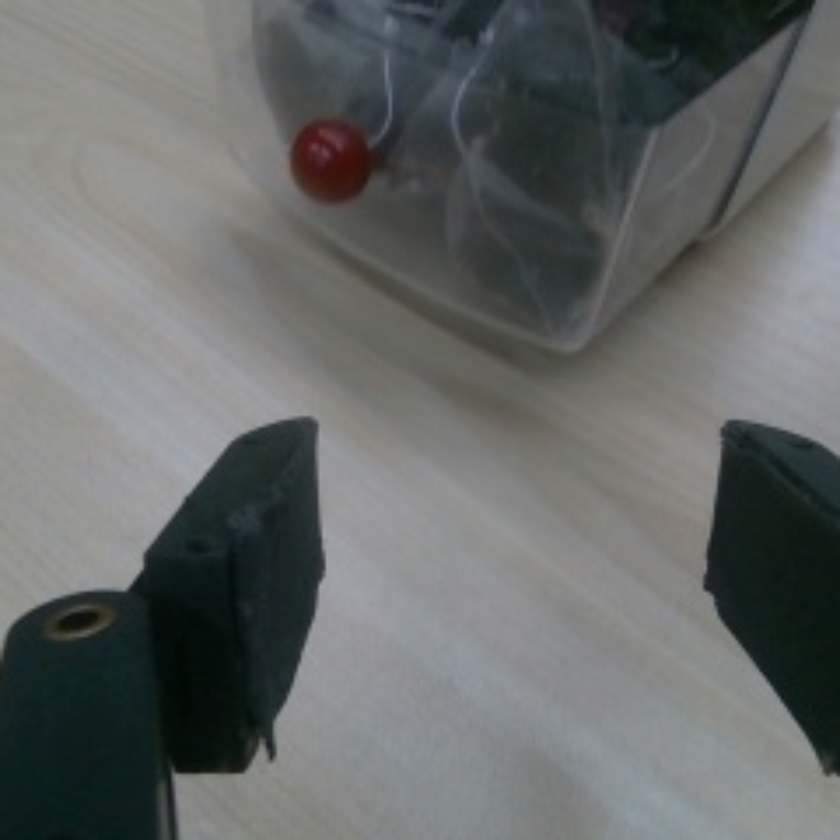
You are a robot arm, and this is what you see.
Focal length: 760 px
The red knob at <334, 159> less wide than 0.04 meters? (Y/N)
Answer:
Y
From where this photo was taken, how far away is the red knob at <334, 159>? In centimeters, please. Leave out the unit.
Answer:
15.6
